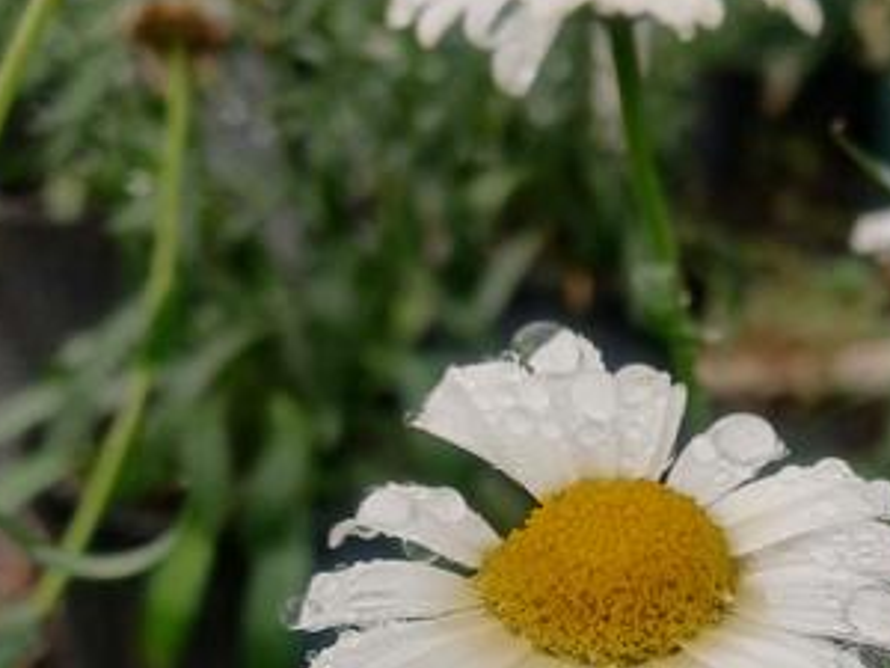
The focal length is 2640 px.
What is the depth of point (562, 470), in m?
0.296
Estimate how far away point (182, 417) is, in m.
0.562
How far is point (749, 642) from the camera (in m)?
0.280
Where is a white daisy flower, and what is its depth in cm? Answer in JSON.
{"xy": [618, 601], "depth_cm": 28.0}
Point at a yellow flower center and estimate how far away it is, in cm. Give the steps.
Position in the image: (609, 574)
Edge pixels: (479, 586), (731, 559)
Apparent size = sqrt((731 - 479)**2 + (586 - 559)**2) = 253 px
True size ~ 2.7 cm
Depth = focal length * true size / apparent size = 2640 * 2.7 / 253 = 28.2 cm
